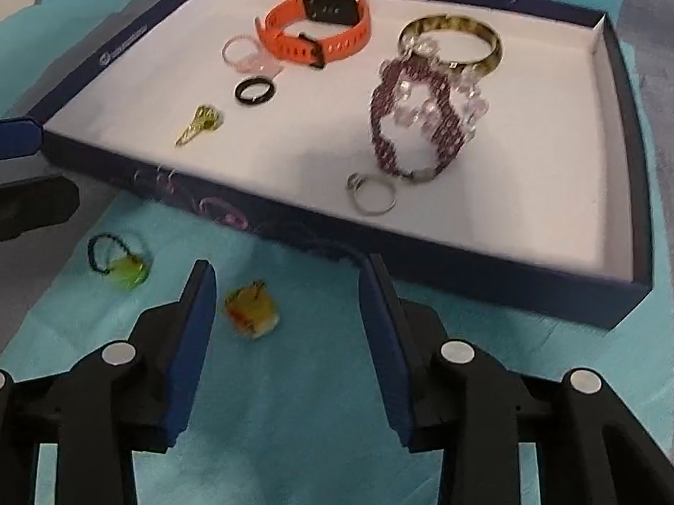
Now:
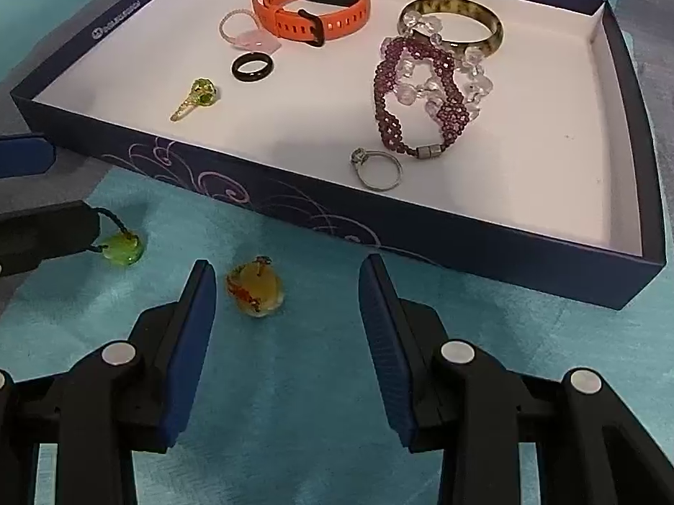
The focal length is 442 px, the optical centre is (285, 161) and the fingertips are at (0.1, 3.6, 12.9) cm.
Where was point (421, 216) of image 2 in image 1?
[407, 244]
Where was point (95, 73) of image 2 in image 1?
[102, 99]
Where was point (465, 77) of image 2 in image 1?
[462, 98]
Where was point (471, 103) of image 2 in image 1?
[466, 125]
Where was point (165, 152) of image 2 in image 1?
[168, 179]
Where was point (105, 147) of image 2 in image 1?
[111, 172]
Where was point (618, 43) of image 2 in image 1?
[617, 57]
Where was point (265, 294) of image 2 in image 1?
[260, 316]
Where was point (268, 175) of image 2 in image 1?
[266, 201]
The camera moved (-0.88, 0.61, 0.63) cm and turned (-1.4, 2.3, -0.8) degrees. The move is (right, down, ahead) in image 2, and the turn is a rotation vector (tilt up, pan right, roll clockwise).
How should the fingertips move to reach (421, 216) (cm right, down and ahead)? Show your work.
Same point in image 1: (407, 244)
Lens distortion: small
With the camera's turn undone = (407, 244) rotated by (1.4, -2.3, 0.8) degrees = (387, 234)
Shift in x = 387 - 421 = -34 px
Pixels from centre = 387 - 285 = 102 px
Depth = (focal length * move right - pixels from centre * move ahead) / shift = (442 * (-0.88) - 102 * 0.63) / (-34) = (-388.96 - 64.26) / (-34) = -453.22 / (-34) = 13.3 cm
Right of the camera ≈ 4.3 cm
Down from the camera ≈ 1.7 cm
From the fingertips = (right, down, depth) - fingertips = (4.3, 1.7, 13.3) - (0.1, 3.6, 12.9) = (4.2, -1.9, 0.4) cm
Would closing now pinch that exact spot? maybe
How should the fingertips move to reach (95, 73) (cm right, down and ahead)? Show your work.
Same point in image 1: (102, 99)
Lens distortion: too large to triangulate
Depth by eye ≈ 24.8 cm
Right of the camera ≈ -11.6 cm
Down from the camera ≈ -5.4 cm
From the fingertips = (right, down, depth) - fingertips = (-11.6, -5.4, 24.8) - (0.1, 3.6, 12.9) = (-11.7, -9.0, 11.9) cm
Would closing now pinch that exact spot? no
